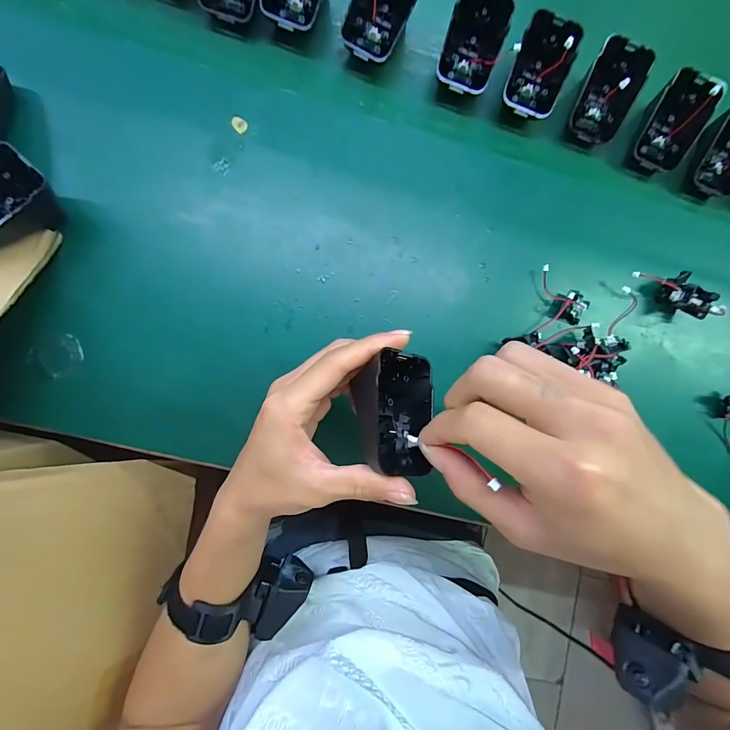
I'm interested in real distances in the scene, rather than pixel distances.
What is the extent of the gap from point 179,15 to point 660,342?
0.484 metres

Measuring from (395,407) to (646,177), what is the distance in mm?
327

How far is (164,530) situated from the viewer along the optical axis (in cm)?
31.8

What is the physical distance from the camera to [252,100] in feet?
0.969

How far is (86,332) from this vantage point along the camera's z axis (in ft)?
0.912

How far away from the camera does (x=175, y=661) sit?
0.286 m

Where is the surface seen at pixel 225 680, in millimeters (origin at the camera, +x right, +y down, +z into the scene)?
(-113, 256, 302)

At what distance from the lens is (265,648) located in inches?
12.79

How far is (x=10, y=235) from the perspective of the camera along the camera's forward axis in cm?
24.4

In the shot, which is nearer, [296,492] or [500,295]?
[296,492]

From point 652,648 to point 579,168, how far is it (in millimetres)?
356

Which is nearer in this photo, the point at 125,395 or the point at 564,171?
the point at 125,395

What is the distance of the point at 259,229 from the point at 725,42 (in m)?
0.802

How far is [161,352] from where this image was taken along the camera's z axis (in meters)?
0.290

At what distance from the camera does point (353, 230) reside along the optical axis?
295 mm

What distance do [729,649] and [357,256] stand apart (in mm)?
321

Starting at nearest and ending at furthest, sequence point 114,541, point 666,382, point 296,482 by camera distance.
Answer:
1. point 296,482
2. point 114,541
3. point 666,382

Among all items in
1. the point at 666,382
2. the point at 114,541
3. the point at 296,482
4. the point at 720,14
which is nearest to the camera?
the point at 296,482

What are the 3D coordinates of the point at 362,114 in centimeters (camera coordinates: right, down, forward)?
(-0.2, -20.7, 30.6)

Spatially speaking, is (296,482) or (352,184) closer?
(296,482)

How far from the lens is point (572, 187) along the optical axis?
0.331m

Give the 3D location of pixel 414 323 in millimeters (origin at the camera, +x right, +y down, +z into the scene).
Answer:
(39, -33, 297)

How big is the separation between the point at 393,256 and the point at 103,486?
0.280 m
